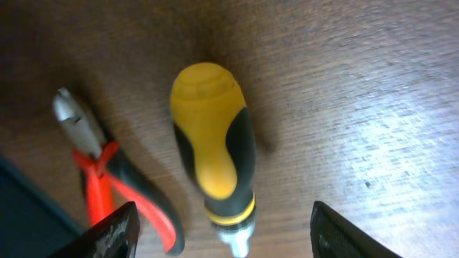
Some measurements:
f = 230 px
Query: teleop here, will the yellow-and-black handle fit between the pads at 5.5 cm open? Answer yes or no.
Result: Yes.
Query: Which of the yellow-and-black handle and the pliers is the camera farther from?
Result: The pliers.
